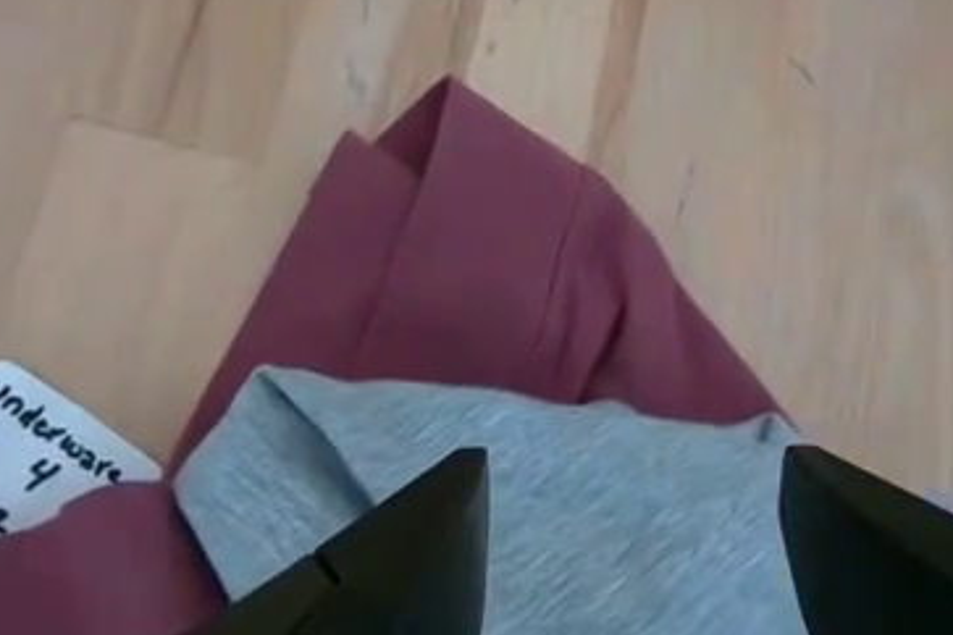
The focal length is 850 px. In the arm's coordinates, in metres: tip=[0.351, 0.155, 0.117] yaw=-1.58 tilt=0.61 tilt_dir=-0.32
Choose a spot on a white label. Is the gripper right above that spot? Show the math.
White label: at (19, 447)
Spot straight below the gripper: (532, 495)
Gap right in the picture ≈ -0.112 m
Gap up in the picture ≈ 0.011 m
Picture right, in the arm's axes = (cos(yaw), sin(yaw)) = (cos(-1.58), sin(-1.58)) = (-0.009, -1.000)
Picture up, in the arm's axes = (-sin(yaw), cos(yaw)) = (1.000, -0.009)
Move = gap right × picture right + gap up × picture up = -0.112 × (-0.009, -1.000) + 0.011 × (1.000, -0.009) = (0.012, 0.112) m
Goal = tip + move = (0.351, 0.155) + (0.012, 0.112) = (0.363, 0.267) m
Distance to move = √(0.012² + 0.112²) = 0.113 m
Lined up (within 0.02 m)? 0.113 ≥ 0.02, so no
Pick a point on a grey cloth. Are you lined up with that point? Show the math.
Grey cloth: at (573, 554)
Spot straight below the gripper: (532, 495)
Gap right in the picture ≈ 0.007 m
Gap up in the picture ≈ -0.011 m
Picture right, in the arm's axes = (cos(yaw), sin(yaw)) = (cos(-1.58), sin(-1.58)) = (-0.009, -1.000)
Picture up, in the arm's axes = (-sin(yaw), cos(yaw)) = (1.000, -0.009)
Move = gap right × picture right + gap up × picture up = 0.007 × (-0.009, -1.000) + (-0.011) × (1.000, -0.009) = (-0.011, -0.007) m
Goal = tip + move = (0.351, 0.155) + (-0.011, -0.007) = (0.340, 0.148) m
Distance to move = √((-0.011)² + (-0.007)²) = 0.013 m
Lined up (within 0.02 m)? 0.013 < 0.02, so yes
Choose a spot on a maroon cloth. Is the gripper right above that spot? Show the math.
Maroon cloth: at (465, 253)
Spot straight below the gripper: (532, 495)
Gap right in the picture ≈ -0.011 m
Gap up in the picture ≈ 0.062 m
Picture right, in the arm's axes = (cos(yaw), sin(yaw)) = (cos(-1.58), sin(-1.58)) = (-0.009, -1.000)
Picture up, in the arm's axes = (-sin(yaw), cos(yaw)) = (1.000, -0.009)
Move = gap right × picture right + gap up × picture up = -0.011 × (-0.009, -1.000) + 0.062 × (1.000, -0.009) = (0.062, 0.010) m
Goal = tip + move = (0.351, 0.155) + (0.062, 0.010) = (0.413, 0.165) m
Distance to move = √(0.062² + 0.010²) = 0.063 m
Lined up (within 0.02 m)? 0.063 ≥ 0.02, so no
